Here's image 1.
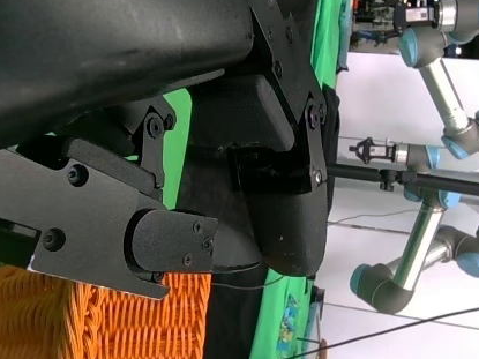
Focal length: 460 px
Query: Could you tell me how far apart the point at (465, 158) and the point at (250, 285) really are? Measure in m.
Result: 1.38 meters
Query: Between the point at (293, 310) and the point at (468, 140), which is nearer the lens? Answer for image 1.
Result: the point at (293, 310)
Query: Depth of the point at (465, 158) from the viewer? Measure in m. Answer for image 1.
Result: 1.84 meters
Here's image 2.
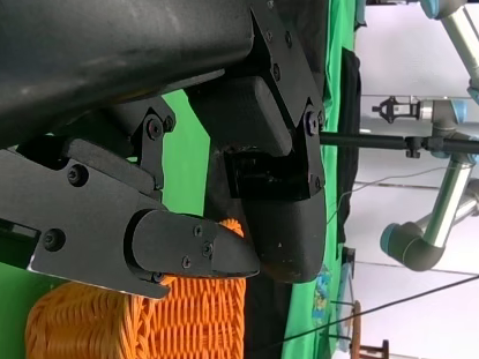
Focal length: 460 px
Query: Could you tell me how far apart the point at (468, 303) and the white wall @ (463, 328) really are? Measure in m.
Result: 0.11 meters
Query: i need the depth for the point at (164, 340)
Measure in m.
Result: 0.39 meters
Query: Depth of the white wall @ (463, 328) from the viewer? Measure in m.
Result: 2.03 meters
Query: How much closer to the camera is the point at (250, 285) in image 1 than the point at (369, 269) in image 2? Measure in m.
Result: 1.28 meters
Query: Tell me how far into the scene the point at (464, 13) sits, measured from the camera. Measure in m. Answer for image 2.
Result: 1.45 meters
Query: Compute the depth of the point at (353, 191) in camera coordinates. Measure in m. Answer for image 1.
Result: 2.06 meters
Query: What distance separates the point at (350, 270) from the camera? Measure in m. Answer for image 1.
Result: 2.09 meters
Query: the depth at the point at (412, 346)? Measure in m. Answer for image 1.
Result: 2.04 meters
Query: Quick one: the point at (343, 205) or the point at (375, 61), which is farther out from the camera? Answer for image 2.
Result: the point at (375, 61)
